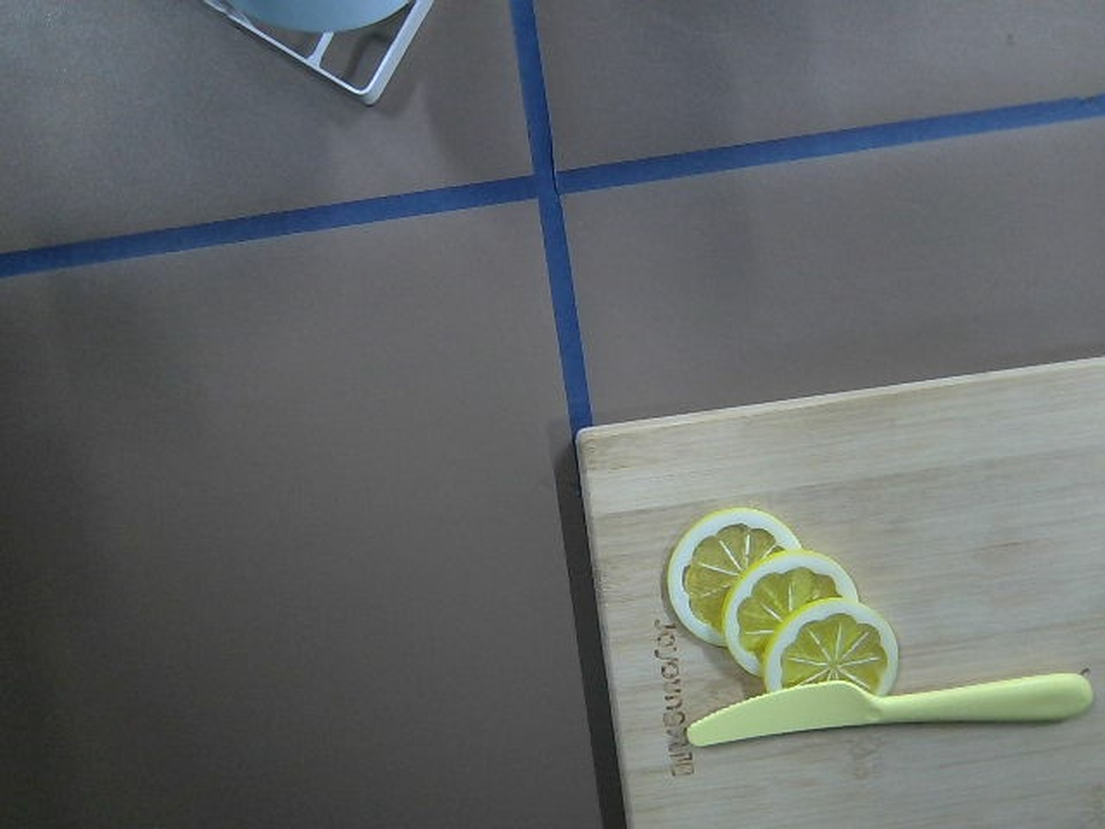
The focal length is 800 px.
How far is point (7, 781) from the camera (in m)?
0.36
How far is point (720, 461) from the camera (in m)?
0.34
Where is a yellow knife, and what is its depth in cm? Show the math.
Location: (1045, 698)
Edges: (705, 718), (1091, 690)
Span in pixels = sqrt((1091 - 705)^2 + (718 - 690)^2) = 387 px
Real span ≈ 16.7 cm
Distance = focal length * real span / span in pixels = 800 * 16.7 / 387 = 34.5 cm
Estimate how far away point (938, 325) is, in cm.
35.5
